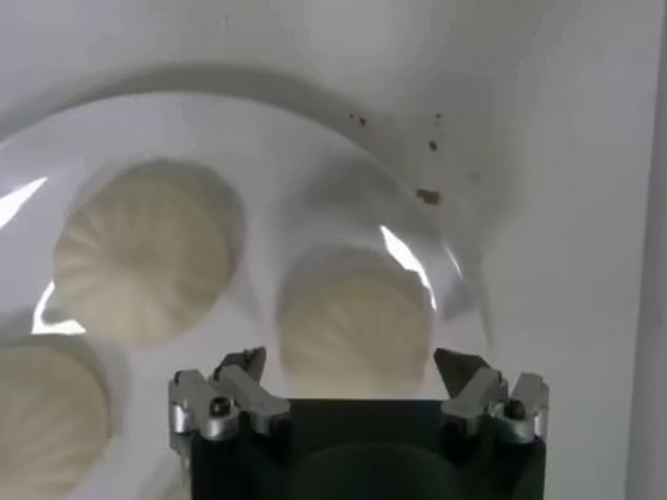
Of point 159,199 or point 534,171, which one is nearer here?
point 159,199

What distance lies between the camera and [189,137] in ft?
0.721

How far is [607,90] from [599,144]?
0.033 meters

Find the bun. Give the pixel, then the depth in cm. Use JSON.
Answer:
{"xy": [353, 326], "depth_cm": 22.5}

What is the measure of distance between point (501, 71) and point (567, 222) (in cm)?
9.8

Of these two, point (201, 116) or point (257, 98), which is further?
point (257, 98)

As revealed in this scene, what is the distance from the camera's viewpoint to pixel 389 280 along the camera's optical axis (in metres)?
0.239

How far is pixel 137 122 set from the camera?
0.212 metres

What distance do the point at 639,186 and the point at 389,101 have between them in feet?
0.546

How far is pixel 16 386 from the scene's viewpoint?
210mm

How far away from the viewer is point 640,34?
0.275 metres

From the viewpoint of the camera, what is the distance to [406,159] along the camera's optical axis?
25.8 centimetres

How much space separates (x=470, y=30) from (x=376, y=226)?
0.129 m

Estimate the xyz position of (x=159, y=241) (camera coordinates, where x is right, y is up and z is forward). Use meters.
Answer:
(-0.083, 0.004, 0.215)

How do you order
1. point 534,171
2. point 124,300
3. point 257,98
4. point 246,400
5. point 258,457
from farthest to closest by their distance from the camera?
point 534,171
point 257,98
point 124,300
point 246,400
point 258,457

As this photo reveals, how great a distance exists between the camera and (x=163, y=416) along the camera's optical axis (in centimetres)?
23.7

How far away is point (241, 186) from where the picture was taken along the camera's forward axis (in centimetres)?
23.1

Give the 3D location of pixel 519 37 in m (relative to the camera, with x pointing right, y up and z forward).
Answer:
(0.109, 0.125, 0.265)
